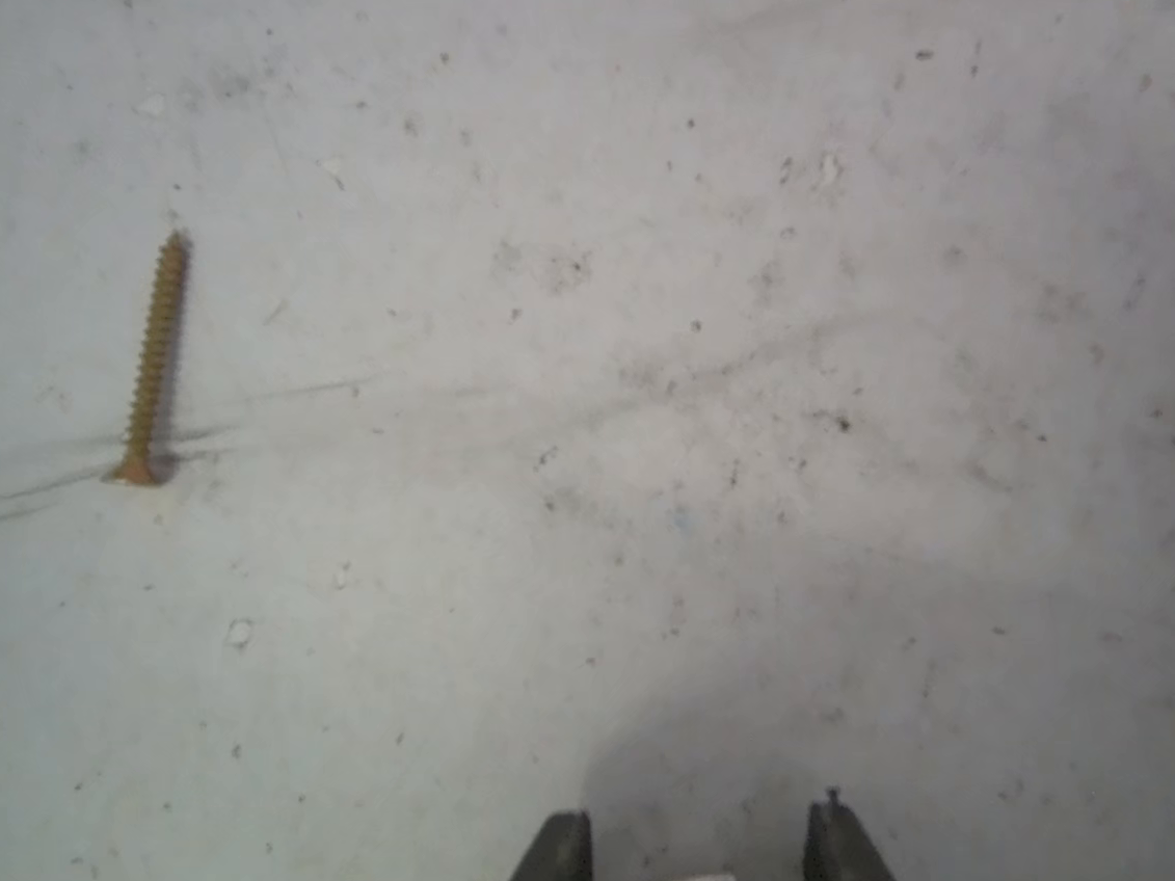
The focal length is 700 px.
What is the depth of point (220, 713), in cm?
10.6
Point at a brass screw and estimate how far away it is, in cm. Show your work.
Location: (134, 473)
Endpoints: (132, 484), (189, 248)
Size in the image = sqrt((189 - 132)^2 + (484 - 248)^2) = 243 px
Actual size ≈ 3.7 cm
Depth = focal length * actual size / size in the image = 700 * 3.7 / 243 = 10.7 cm
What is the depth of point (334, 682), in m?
0.11
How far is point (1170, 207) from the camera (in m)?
0.10
